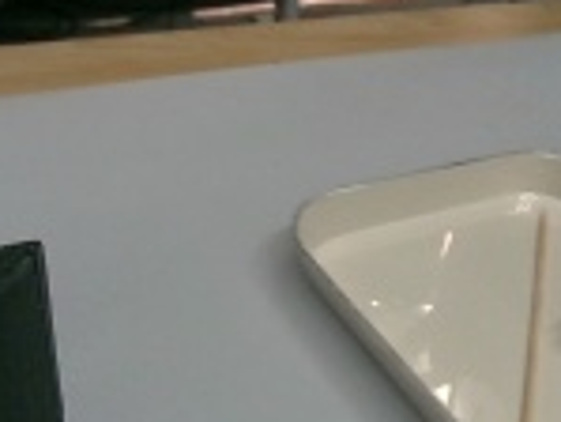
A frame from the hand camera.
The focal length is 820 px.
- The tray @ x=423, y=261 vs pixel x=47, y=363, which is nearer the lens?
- pixel x=47, y=363
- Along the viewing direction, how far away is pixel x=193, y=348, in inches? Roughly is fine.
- 11 in
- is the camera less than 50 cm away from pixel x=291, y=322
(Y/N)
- Y
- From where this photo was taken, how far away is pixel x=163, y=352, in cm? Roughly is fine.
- 27 cm
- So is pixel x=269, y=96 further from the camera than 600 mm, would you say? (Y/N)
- N
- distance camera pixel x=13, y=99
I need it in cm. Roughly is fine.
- 40 cm
